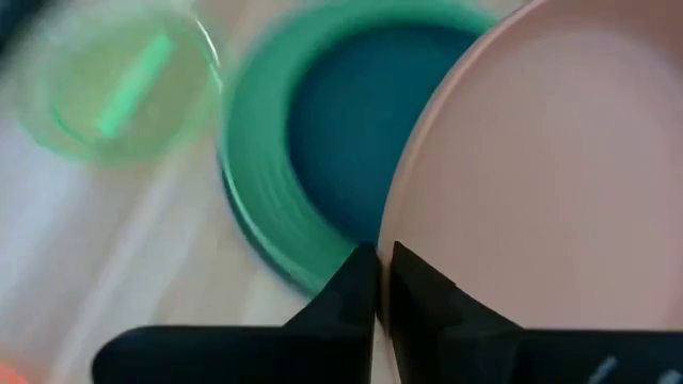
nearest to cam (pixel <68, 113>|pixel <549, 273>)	pixel <549, 273>
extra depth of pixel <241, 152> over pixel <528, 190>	0.09 m
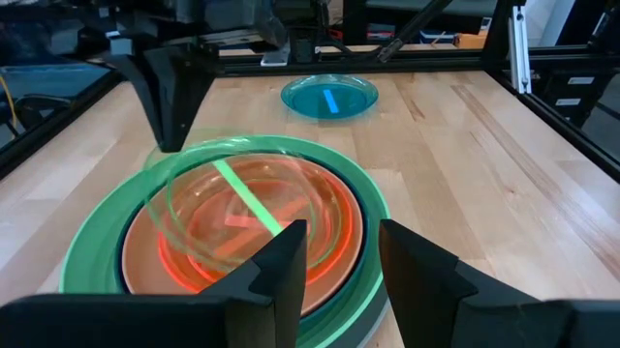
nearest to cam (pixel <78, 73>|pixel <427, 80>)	pixel <427, 80>
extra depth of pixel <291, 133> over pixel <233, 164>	0.12 m
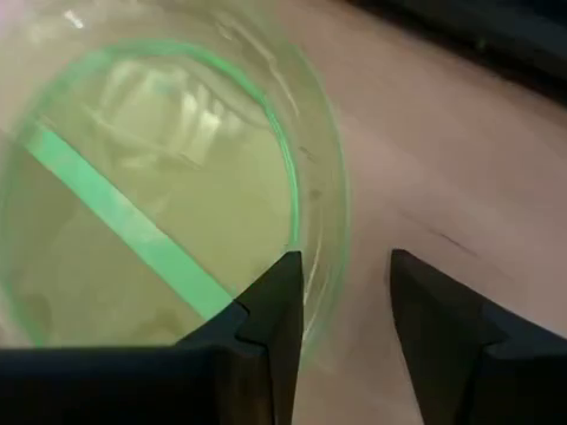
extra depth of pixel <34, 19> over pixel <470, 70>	0.05 m
